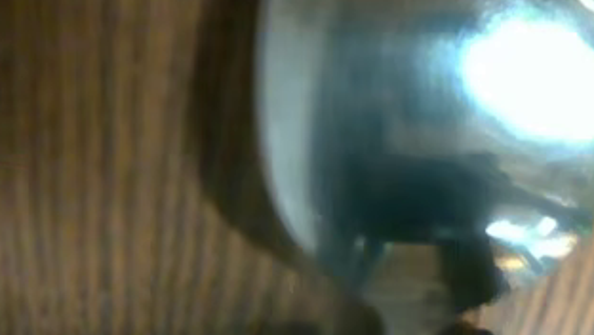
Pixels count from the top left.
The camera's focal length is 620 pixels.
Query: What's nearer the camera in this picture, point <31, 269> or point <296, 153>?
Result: point <296, 153>
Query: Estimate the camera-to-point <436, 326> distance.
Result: 8.8 cm
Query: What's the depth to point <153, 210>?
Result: 9.0 cm
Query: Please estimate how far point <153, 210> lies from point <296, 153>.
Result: 2.7 cm
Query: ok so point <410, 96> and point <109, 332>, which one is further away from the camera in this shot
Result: point <109, 332>
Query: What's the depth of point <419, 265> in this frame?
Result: 7.5 cm
